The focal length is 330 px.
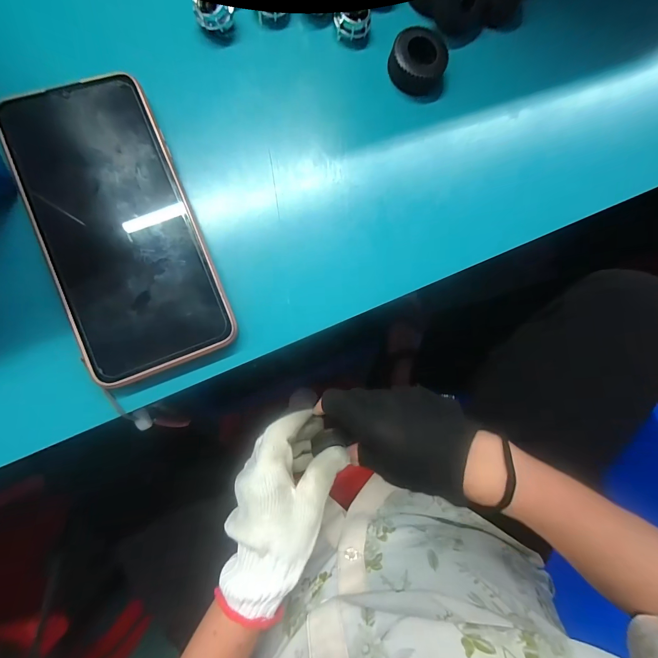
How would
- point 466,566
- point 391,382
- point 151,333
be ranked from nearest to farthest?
1. point 151,333
2. point 466,566
3. point 391,382

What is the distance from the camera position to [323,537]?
1.085ft

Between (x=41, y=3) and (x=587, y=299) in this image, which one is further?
(x=587, y=299)

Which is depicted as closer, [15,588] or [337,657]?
[337,657]

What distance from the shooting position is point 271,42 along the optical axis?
0.228 meters

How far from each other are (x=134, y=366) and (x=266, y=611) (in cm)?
20.5

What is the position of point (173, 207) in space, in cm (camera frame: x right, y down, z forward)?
(-8.9, -7.0, 19.0)

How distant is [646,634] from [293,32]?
18.13 inches

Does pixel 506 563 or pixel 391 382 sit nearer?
pixel 506 563

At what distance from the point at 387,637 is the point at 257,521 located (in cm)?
10.9

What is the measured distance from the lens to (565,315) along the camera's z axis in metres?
0.326

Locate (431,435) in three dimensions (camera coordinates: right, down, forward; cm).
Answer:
(7.4, 7.7, 24.2)

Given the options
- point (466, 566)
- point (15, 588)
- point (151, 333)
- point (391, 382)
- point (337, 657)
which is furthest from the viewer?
point (391, 382)

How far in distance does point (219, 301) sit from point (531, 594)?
0.374m

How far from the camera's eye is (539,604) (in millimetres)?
302

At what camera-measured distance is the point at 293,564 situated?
24.7 centimetres

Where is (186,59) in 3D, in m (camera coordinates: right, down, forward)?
(-0.094, -0.178, 0.221)

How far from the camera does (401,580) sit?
0.913 ft

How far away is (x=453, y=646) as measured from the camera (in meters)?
0.199

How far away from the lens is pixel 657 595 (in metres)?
0.226

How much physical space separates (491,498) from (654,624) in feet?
0.416

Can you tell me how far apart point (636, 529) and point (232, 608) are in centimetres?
29.9

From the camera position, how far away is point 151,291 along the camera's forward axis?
18.4 centimetres
